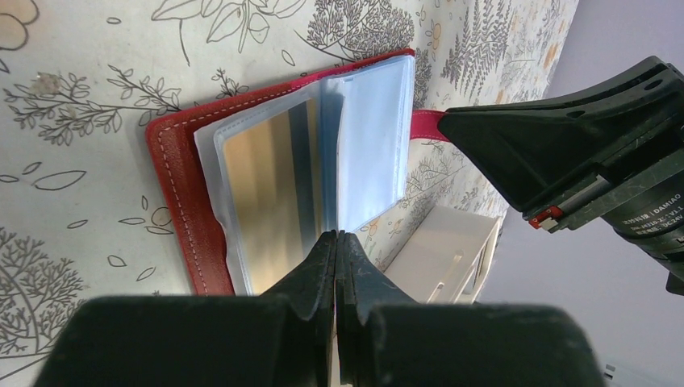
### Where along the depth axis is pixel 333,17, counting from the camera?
The camera is 15.0 centimetres from pixel 333,17.

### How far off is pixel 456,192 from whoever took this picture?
Its depth is about 39.1 centimetres.

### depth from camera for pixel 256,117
Approximately 12.5 centimetres.

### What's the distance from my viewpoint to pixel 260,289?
Roughly 15.9 centimetres from the viewpoint.

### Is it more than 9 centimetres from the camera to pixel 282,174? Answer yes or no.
yes

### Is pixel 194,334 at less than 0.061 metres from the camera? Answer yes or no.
yes

